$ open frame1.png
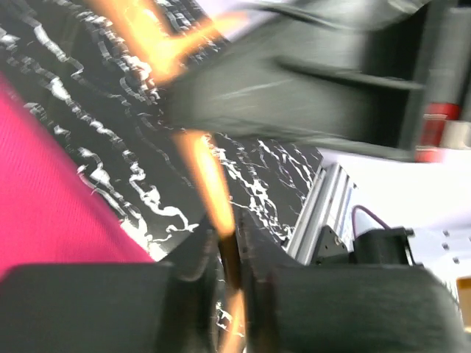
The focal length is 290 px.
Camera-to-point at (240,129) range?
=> Close to 3.4 inches.
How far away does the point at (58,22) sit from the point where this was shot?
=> It's roughly 13.8 inches from the lens.
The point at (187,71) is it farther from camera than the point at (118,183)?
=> no
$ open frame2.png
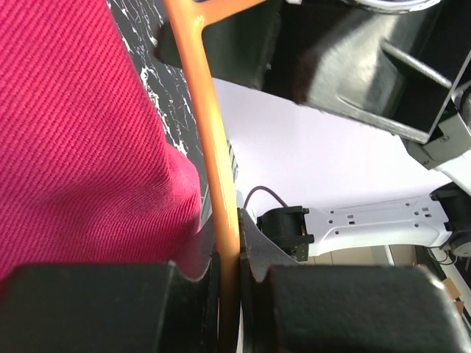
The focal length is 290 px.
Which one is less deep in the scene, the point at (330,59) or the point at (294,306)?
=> That's the point at (294,306).
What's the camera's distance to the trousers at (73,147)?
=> That's 3.3 inches.
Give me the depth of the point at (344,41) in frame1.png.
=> Somewhere near 3.6 inches.
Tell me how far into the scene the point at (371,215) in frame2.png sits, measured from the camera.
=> 16.4 inches or so.
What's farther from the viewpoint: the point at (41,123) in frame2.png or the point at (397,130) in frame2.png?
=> Farther: the point at (397,130) in frame2.png
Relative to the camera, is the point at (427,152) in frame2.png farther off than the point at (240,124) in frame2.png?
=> no
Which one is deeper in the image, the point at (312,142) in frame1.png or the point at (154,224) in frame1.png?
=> It would be the point at (154,224) in frame1.png.
